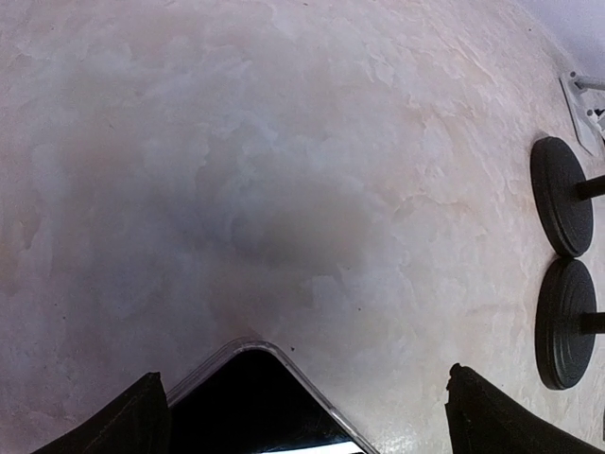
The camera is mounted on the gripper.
Operator: Find the depth of point column 143, row 380. Report lengths in cm. Return JSON.
Robot: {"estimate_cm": 8.3}
Operator: which is deeper the black stand bases @ column 560, row 195 or point column 238, row 89
Return JSON.
Robot: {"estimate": "black stand bases @ column 560, row 195"}
Operator: What's the camera's distance to point column 302, row 324? Report lengths in cm. Return JSON.
Robot: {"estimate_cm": 13.2}
Operator: Could you estimate how far point column 321, row 195 is from the camera? Report lengths in cm. Return JSON.
Robot: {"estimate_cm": 14.7}
Operator: What's the as-the-crow-flies distance from point column 238, row 89 to the black stand bases @ column 560, row 195? Report lengths in cm. Return JSON.
Robot: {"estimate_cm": 25.5}
Operator: Point column 504, row 418 is how far from the camera? Report lengths in cm. Return JSON.
Robot: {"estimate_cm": 6.1}
Operator: For this photo, is point column 366, row 427 or point column 79, row 85 closer to the camera? Return JSON.
Robot: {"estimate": "point column 79, row 85"}
Operator: What is the distance between point column 143, row 380 and point column 302, row 324, measured point to point? Report lengths in cm. Return JSON.
Robot: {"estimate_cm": 6.8}
